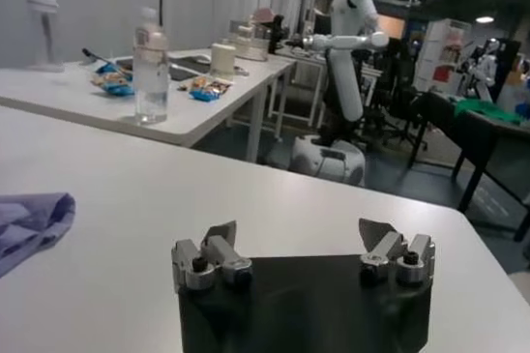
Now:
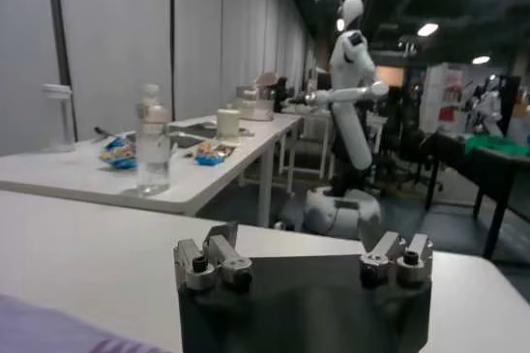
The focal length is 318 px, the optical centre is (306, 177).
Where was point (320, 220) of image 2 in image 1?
[306, 166]
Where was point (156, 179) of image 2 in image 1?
[154, 109]
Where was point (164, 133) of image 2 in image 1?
[164, 63]
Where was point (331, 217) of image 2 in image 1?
[317, 164]
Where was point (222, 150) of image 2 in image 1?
[217, 87]
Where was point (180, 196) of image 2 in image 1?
[177, 128]
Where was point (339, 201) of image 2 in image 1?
[326, 151]
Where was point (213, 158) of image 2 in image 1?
[208, 93]
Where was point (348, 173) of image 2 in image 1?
[338, 124]
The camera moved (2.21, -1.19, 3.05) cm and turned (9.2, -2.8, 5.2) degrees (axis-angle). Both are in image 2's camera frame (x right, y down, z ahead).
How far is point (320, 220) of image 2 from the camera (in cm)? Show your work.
Match in image 1: (306, 166)
Lens distortion: small
With the camera's turn undone = (306, 166) rotated by (-9.2, 2.8, -5.2) degrees = (323, 217)
Shift in x = 323 - 320 = 3 px, too small to triangulate
Estimated depth ≈ 216.5 cm
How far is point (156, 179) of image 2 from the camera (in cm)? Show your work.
Match in image 1: (154, 109)
Lens distortion: small
With the camera's turn undone = (154, 109) rotated by (-9.2, 2.8, -5.2) degrees = (172, 175)
Shift in x = 172 - 156 = 16 px
Pixels from centre = 172 - 306 = -134 px
Depth = (focal length * move right - pixels from centre * move ahead) / shift = (318 * 2.21 - (-134) * 3.05) / 16 = (702.78 - (-408.7)) / 16 = 1111.48 / 16 = 69.5 cm
